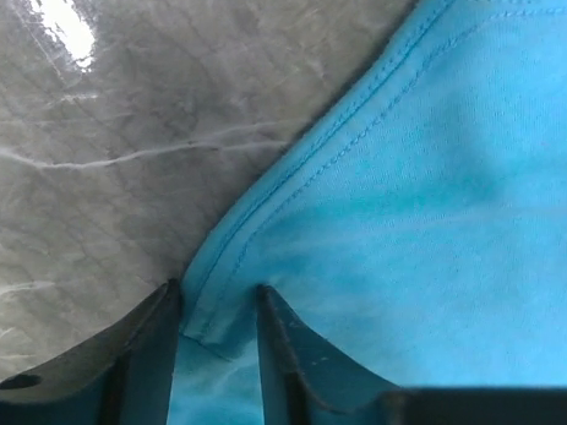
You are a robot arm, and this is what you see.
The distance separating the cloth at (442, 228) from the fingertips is seven centimetres.
